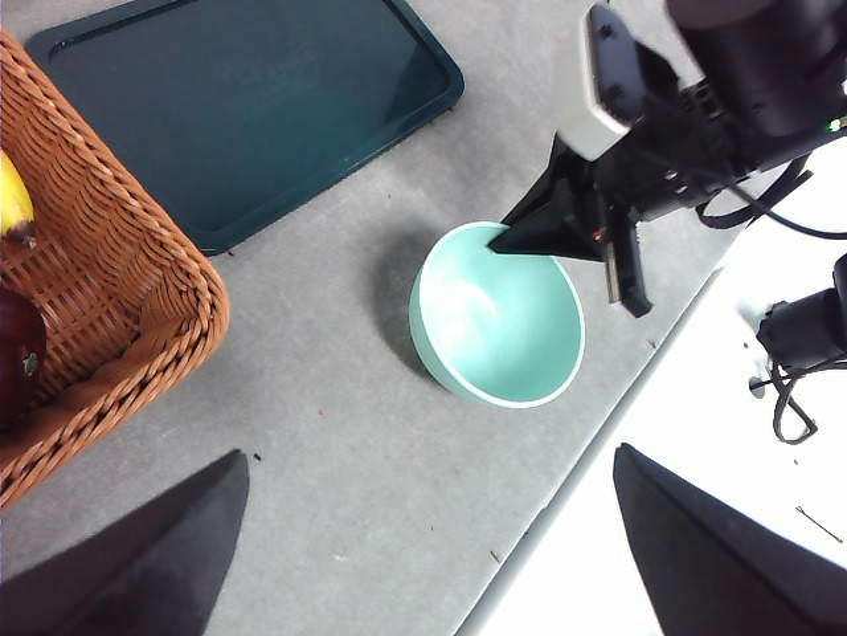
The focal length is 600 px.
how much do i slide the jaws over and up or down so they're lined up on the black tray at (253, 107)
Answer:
Left by 4.7in / up by 2.4in.
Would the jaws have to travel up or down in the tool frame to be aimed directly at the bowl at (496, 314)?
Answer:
Down.
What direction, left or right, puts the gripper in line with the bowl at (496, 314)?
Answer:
Right.
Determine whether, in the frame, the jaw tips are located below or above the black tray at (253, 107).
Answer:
Below.
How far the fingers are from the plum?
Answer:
9.2in.
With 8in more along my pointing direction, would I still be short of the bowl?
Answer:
Yes.
